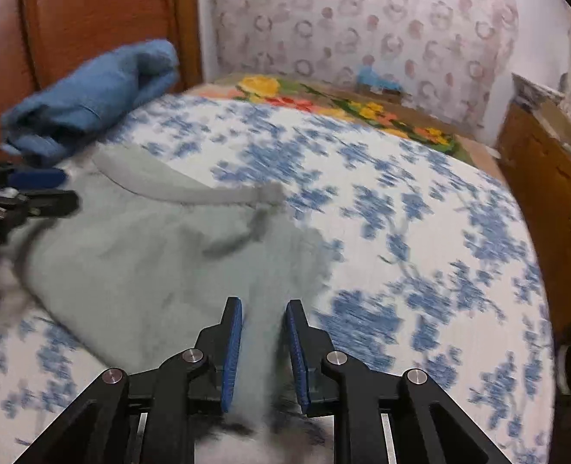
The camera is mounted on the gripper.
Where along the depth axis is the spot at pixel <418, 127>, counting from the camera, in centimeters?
101.2 cm
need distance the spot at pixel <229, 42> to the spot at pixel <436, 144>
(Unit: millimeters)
1800 mm
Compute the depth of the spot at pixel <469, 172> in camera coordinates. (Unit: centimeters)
26.0 cm
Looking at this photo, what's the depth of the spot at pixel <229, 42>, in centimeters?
175.0 cm
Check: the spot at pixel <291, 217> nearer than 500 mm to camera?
yes
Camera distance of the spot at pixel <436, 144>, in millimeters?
921 mm
